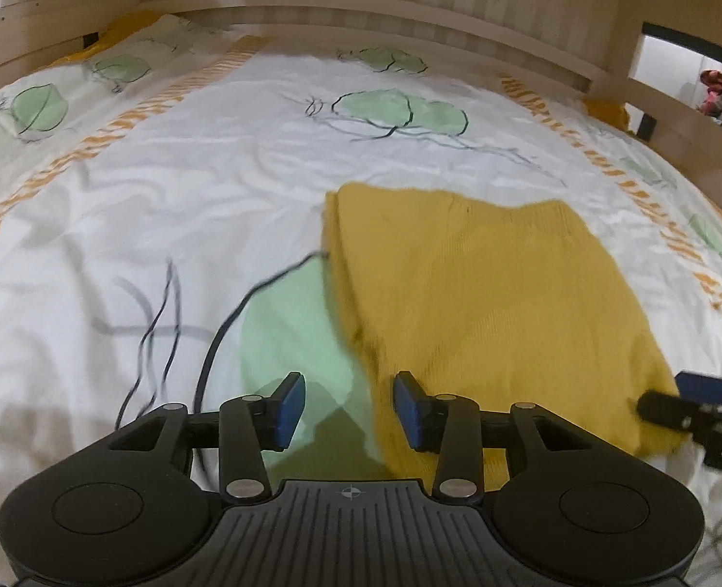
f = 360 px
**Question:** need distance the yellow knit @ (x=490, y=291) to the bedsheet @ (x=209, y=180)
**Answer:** 23.8 centimetres

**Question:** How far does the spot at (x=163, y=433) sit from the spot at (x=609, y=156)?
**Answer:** 90.4 centimetres

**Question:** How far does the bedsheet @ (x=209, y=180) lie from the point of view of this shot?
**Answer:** 27.7 centimetres

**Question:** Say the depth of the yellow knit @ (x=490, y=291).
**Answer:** 19.1 centimetres

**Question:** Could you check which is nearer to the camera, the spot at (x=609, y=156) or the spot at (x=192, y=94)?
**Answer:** the spot at (x=192, y=94)

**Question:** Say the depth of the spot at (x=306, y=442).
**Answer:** 13.2 centimetres

